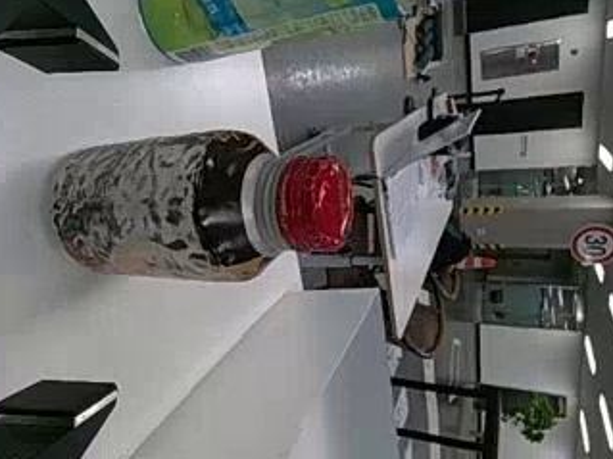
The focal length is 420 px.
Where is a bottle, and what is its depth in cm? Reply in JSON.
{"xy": [183, 206], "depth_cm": 15.0}
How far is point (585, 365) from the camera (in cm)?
1037.7
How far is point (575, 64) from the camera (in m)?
9.111
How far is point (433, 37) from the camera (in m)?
4.708
